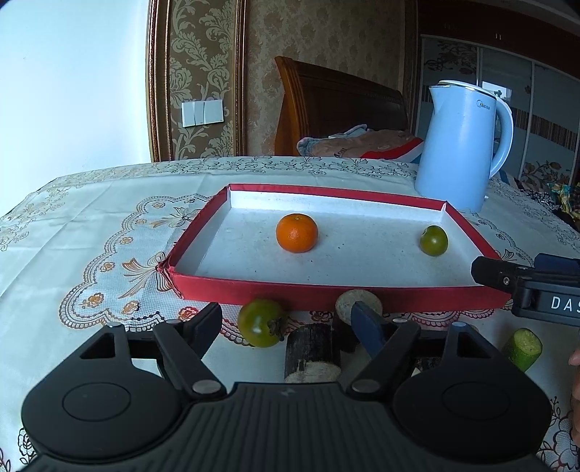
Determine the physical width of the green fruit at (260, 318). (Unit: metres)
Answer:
0.031 m
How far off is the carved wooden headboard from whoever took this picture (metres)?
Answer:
1.302 m
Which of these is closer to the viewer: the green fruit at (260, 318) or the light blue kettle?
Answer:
The green fruit
